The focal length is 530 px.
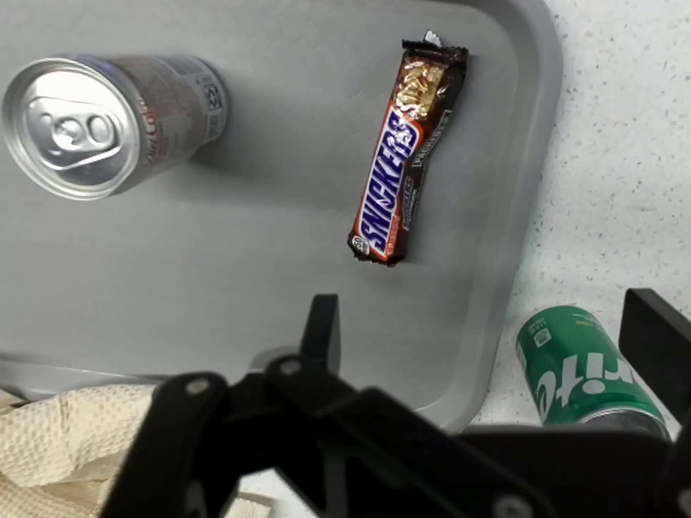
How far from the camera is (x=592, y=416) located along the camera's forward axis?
0.238 metres

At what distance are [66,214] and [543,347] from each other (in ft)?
0.995

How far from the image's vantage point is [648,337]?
139 millimetres

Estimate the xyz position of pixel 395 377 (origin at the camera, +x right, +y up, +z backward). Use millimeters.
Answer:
(35, -82, -364)

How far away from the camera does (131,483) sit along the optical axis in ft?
0.271

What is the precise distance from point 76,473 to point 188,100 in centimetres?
25.3

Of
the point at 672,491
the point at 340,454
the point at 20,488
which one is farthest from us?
the point at 20,488

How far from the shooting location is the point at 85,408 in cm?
34.7

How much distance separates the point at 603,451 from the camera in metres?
0.086

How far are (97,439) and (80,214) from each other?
0.141 m

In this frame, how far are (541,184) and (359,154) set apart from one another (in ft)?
0.359

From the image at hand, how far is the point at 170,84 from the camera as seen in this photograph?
24.1 cm

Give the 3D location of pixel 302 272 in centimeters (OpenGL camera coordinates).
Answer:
(-2.7, -0.9, -34.1)

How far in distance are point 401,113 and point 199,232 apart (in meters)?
0.149

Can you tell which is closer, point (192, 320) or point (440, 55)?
point (440, 55)

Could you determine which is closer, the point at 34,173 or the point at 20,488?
the point at 34,173

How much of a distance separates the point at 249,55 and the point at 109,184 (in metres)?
0.119

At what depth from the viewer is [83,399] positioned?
0.350 meters

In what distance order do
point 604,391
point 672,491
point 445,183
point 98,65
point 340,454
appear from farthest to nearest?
1. point 445,183
2. point 604,391
3. point 98,65
4. point 340,454
5. point 672,491

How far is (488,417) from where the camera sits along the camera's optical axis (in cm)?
37.5

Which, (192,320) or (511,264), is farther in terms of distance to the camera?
(192,320)

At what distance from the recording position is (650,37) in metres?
0.268

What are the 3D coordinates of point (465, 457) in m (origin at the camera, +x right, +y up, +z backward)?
(0.018, -0.029, -0.077)
